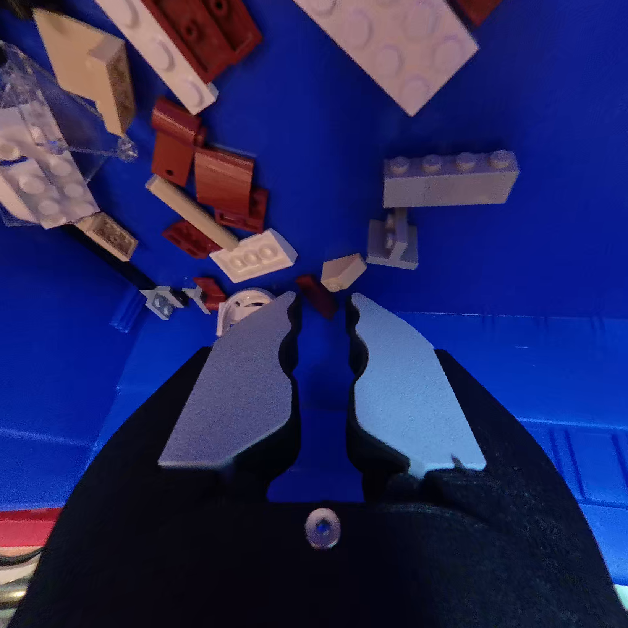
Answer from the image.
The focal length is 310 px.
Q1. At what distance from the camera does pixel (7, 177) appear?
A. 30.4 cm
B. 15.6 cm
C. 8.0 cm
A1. C

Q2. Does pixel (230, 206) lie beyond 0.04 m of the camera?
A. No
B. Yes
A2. B

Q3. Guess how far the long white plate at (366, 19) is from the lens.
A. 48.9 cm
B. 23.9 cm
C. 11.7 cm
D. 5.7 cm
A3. D

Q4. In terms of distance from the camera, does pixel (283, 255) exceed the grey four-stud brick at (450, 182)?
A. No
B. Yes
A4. B

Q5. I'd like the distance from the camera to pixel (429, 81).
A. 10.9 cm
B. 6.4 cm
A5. B

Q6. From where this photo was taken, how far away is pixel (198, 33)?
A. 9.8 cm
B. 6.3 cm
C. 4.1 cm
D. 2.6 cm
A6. B

